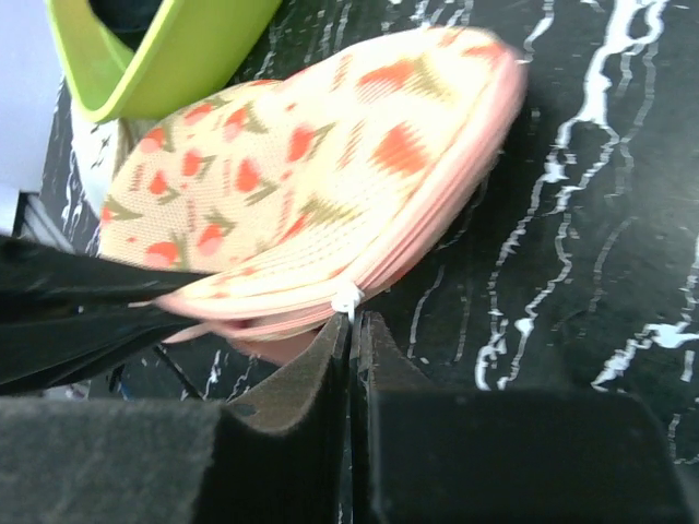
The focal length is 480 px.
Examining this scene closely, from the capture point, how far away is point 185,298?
17.4 cm

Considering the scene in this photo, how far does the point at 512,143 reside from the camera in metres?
0.216

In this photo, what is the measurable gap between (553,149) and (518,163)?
0.054 feet

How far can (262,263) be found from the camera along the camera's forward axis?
16.3 cm

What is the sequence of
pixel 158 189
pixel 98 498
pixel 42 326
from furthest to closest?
1. pixel 158 189
2. pixel 42 326
3. pixel 98 498

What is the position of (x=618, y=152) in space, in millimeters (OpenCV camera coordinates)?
(109, -44, 184)

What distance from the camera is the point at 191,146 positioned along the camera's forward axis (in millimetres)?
260

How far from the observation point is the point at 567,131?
199 mm

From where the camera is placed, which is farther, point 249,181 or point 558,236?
point 249,181

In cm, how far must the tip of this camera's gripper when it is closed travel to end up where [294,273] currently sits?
2.4

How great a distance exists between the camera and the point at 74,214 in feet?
1.973

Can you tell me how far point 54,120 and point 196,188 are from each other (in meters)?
0.558

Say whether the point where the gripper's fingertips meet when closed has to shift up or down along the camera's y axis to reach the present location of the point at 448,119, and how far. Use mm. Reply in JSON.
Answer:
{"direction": "up", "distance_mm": 65}

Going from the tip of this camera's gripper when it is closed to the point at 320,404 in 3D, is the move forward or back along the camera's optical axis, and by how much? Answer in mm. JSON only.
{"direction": "back", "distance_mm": 73}

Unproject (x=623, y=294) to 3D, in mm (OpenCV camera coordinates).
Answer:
(108, 13, 180)

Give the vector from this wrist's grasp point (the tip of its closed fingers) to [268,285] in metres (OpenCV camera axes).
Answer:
(-0.027, -0.011, 0.004)

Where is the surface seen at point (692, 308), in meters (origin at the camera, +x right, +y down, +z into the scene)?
(0.125, 0.017, 0.164)

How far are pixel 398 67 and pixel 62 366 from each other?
164 millimetres

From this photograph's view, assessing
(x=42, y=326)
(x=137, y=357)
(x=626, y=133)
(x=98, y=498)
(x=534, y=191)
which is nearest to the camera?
(x=98, y=498)

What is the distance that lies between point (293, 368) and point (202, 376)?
1.034 feet

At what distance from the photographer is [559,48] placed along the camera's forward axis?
0.667ft

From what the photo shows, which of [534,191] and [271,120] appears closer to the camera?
[534,191]

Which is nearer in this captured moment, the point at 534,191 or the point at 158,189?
the point at 534,191

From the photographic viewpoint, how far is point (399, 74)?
183 millimetres

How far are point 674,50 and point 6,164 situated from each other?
2.651 ft

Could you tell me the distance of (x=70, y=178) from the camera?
0.620 m

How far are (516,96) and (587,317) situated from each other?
0.096m
